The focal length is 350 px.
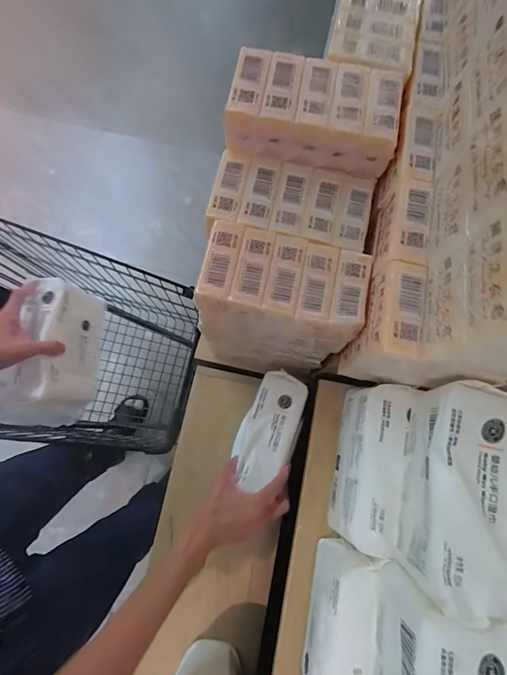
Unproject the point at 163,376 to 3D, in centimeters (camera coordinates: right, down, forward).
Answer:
(-23.4, 10.1, 91.6)

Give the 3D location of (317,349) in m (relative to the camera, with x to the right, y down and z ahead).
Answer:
(0.081, 0.015, 0.447)

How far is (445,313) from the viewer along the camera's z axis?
0.275m

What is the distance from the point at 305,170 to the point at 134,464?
3.884ft

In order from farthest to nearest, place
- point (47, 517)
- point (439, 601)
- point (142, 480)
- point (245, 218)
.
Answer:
1. point (142, 480)
2. point (47, 517)
3. point (245, 218)
4. point (439, 601)

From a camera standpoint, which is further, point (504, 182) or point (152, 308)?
point (152, 308)

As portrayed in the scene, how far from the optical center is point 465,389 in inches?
12.18

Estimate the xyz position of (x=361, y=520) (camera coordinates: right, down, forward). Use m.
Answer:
(0.116, 0.196, 0.377)

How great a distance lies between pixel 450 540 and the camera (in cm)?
28.3

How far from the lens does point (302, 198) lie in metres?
0.377

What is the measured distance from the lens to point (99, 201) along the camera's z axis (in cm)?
149.9

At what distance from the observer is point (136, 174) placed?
156.3 centimetres

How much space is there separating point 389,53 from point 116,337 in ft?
2.715

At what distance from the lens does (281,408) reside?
0.526 m

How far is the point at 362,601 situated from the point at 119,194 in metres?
1.619

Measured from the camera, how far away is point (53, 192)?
1.530 metres

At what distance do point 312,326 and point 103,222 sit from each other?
140.3cm

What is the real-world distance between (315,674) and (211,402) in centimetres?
37.8

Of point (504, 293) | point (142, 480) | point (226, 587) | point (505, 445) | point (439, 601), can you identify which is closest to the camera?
point (504, 293)

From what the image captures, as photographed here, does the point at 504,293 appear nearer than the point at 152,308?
Yes

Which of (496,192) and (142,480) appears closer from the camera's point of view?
(496,192)

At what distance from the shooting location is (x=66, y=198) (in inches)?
59.30

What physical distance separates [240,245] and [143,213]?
1.322m
